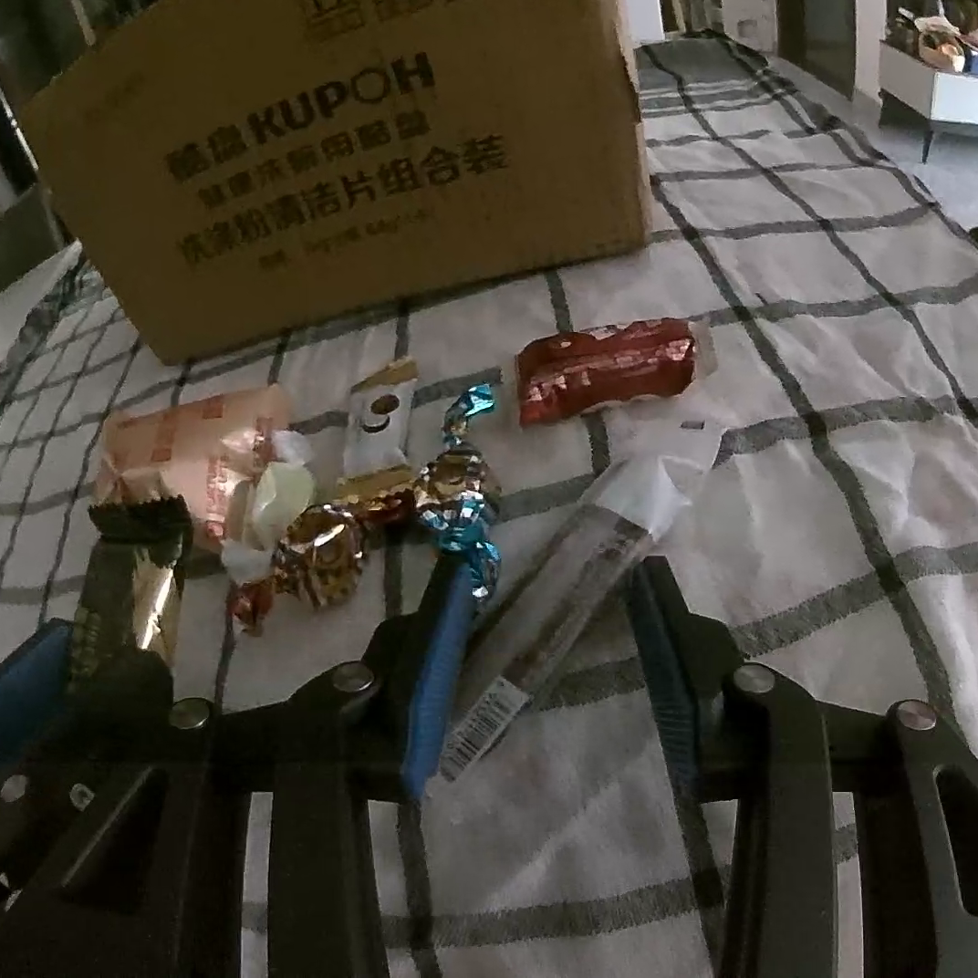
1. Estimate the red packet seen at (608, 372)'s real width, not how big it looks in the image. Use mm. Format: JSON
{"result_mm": 23}
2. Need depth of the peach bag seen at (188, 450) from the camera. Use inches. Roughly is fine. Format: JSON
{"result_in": 6}
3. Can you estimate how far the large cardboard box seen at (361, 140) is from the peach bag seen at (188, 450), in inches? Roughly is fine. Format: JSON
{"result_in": 4}
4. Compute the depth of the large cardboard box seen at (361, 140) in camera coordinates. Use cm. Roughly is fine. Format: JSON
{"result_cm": 16}
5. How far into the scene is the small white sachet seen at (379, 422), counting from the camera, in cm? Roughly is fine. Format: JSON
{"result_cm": 16}
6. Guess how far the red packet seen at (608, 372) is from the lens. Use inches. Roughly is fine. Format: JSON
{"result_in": 6}
